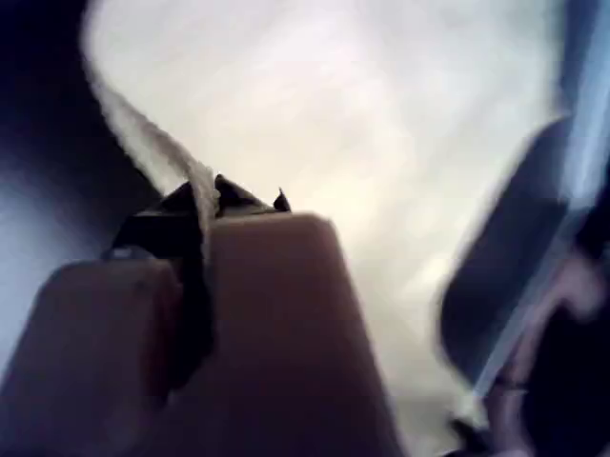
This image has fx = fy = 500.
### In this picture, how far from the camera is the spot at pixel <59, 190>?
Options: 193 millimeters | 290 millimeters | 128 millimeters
193 millimeters

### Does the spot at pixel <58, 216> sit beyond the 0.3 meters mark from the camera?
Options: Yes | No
No

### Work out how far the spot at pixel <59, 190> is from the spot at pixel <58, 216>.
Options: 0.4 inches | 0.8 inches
0.4 inches

